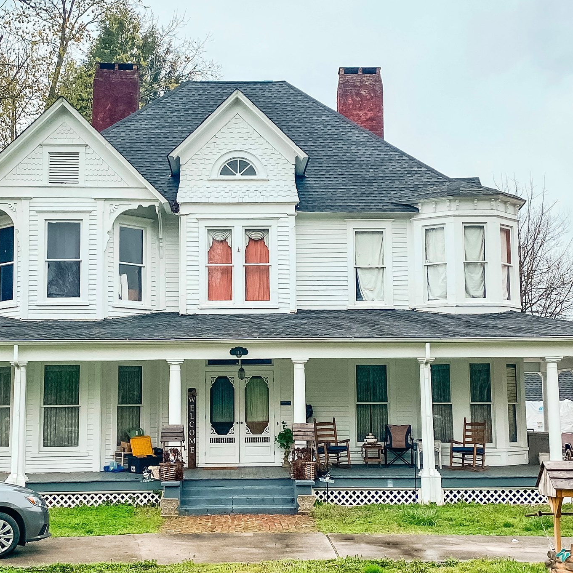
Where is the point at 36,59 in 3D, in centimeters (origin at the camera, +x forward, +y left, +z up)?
(2974, 887, 805)

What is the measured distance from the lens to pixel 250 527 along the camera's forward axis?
575 inches

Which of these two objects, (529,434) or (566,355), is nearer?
(566,355)

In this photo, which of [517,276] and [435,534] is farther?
[517,276]

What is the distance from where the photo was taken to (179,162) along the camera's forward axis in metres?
20.2

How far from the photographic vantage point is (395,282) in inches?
810

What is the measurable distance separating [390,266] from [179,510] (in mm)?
7984

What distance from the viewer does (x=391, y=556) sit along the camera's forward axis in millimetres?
11706

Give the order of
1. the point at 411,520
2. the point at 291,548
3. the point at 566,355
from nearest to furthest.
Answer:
the point at 291,548 → the point at 411,520 → the point at 566,355

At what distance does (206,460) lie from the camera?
19199 millimetres

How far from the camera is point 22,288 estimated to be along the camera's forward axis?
1878 centimetres

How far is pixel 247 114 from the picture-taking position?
20.0m

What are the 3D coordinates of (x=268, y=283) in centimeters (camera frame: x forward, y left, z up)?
(1990, 43, 8)

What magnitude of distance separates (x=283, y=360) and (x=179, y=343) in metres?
3.50

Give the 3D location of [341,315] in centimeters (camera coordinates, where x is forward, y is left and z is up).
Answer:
(1953, -127, -68)

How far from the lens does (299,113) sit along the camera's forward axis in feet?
78.1

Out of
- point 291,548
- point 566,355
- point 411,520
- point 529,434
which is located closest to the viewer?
point 291,548

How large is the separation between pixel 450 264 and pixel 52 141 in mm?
9559

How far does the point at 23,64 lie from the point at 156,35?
1219 cm

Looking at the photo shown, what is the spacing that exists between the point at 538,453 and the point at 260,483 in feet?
24.9

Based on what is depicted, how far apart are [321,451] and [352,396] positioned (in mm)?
1554

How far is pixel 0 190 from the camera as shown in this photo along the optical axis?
61.6ft
